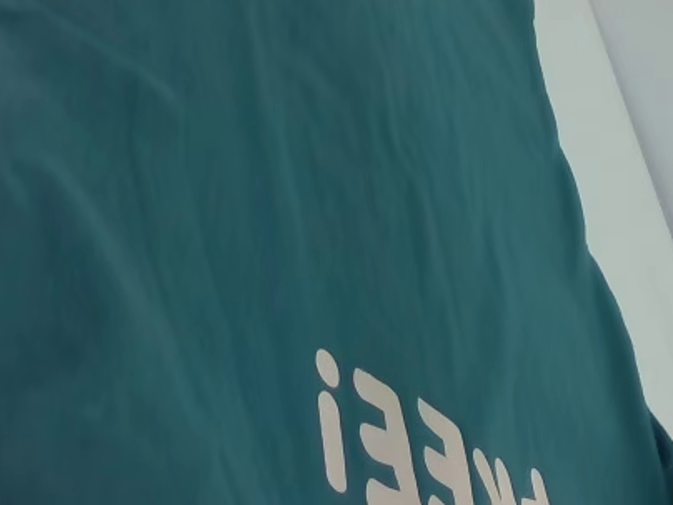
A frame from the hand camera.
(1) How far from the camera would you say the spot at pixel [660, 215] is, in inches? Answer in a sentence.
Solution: The camera is 38.7 inches from the spot at pixel [660, 215].
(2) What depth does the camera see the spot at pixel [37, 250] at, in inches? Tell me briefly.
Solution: About 9.1 inches.
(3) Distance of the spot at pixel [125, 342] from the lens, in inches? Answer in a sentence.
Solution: Its depth is about 9.5 inches.
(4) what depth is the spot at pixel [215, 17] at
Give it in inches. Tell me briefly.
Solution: About 14.7 inches.
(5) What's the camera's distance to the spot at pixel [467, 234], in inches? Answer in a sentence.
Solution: It's roughly 19.6 inches from the lens.
